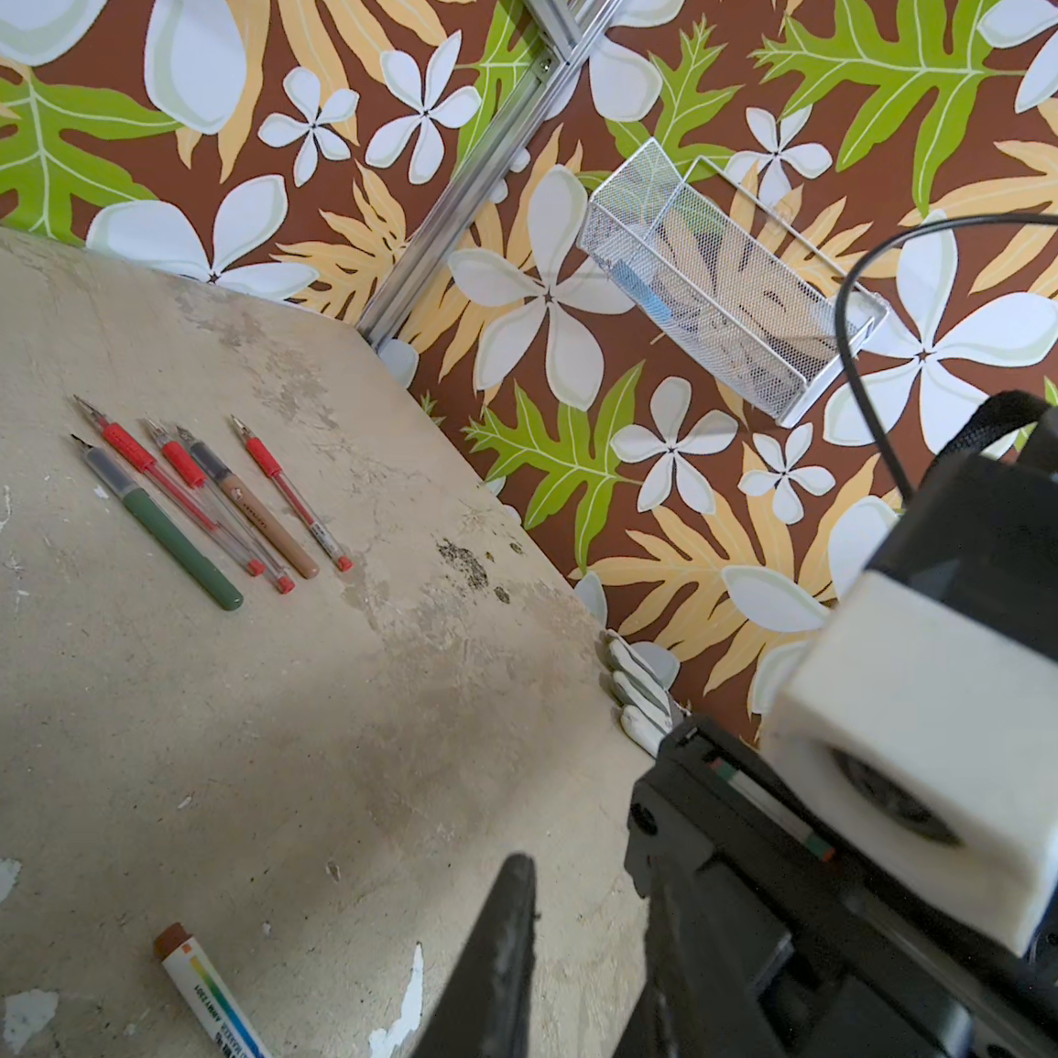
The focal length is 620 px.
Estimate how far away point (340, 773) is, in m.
0.32
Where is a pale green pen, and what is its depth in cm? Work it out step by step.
Pixel: (103, 462)
Edge pixels: (76, 436), (237, 606)
Size in the image = √((237 - 76)² + (606 - 436)²) = 234 px
Actual size ≈ 12.5 cm
Depth = focal length · actual size / size in the image = 620 · 12.5 / 234 = 33.1 cm
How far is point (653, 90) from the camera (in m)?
0.68
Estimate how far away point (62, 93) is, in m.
0.42
